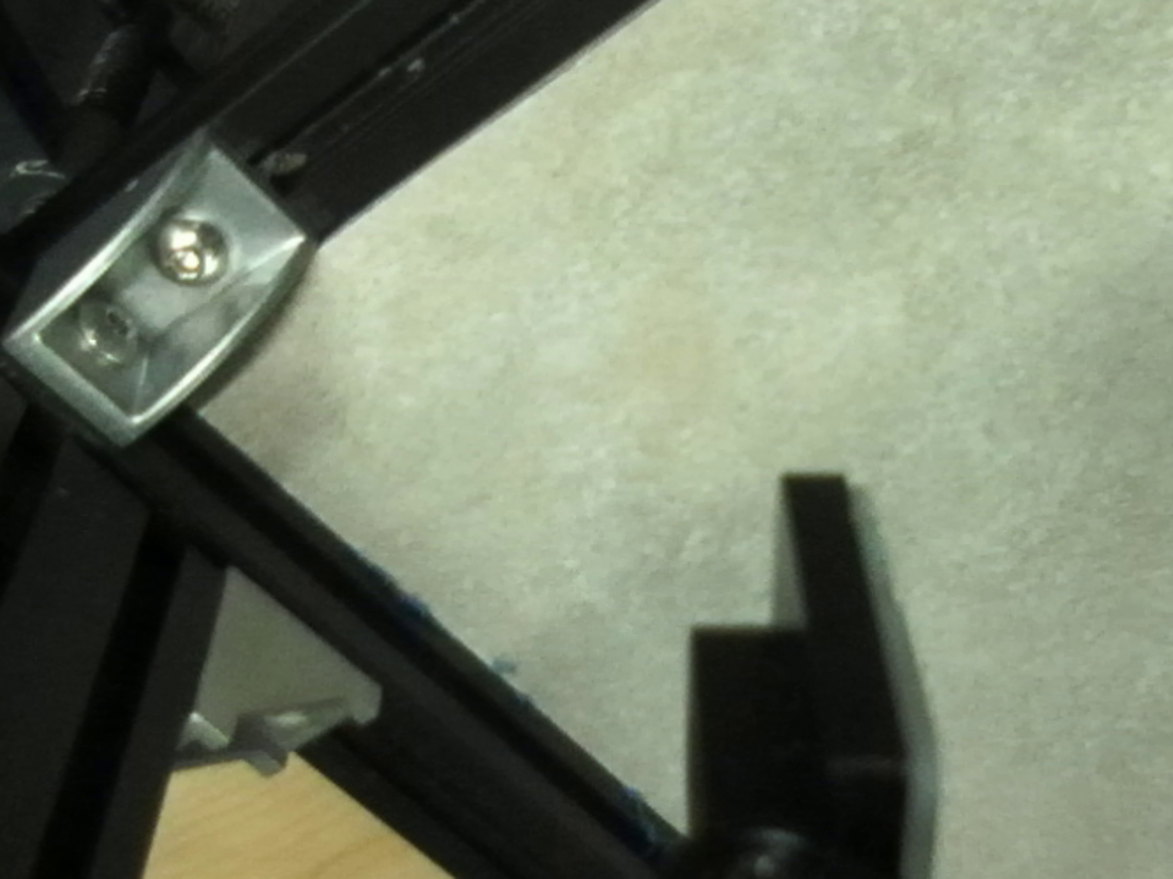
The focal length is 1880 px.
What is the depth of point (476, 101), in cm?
22.1
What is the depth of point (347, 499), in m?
0.256
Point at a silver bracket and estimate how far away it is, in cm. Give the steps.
Location: (154, 286)
Edges: (55, 393), (261, 186)
Apparent size = √((261 − 55)² + (393 − 186)²) = 292 px
Physical size ≈ 3.5 cm
Depth = focal length × physical size ÷ apparent size = 1880 × 3.5 ÷ 292 = 22.5 cm
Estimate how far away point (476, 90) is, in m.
0.220
